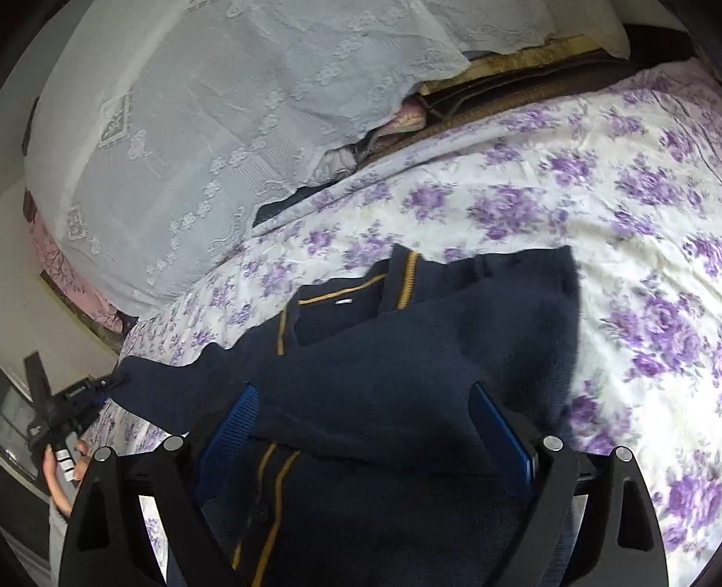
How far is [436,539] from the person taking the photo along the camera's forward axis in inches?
3.47

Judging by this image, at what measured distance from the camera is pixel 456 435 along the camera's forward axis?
12.2 centimetres

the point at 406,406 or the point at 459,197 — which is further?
the point at 459,197

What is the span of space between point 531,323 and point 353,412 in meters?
0.12

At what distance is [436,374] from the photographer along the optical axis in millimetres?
154

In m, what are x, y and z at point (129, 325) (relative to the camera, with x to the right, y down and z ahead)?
(-1.246, 0.155, 1.140)

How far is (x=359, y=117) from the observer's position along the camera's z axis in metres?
0.45

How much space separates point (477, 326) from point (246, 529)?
206 millimetres

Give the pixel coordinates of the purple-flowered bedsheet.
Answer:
(640,214)

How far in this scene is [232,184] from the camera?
1.954 ft

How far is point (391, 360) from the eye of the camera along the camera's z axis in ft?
0.60

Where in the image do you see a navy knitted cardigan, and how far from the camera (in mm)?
(409, 362), 173 mm

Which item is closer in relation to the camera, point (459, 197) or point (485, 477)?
point (485, 477)

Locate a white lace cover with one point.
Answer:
(178,131)

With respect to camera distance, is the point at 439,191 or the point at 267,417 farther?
the point at 439,191

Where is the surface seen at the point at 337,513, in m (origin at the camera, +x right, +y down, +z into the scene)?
(-0.013, 0.120, 0.121)

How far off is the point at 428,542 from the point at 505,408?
0.07 meters

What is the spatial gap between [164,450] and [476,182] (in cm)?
30.7

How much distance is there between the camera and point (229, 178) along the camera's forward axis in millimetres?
586

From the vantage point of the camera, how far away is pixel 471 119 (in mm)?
410
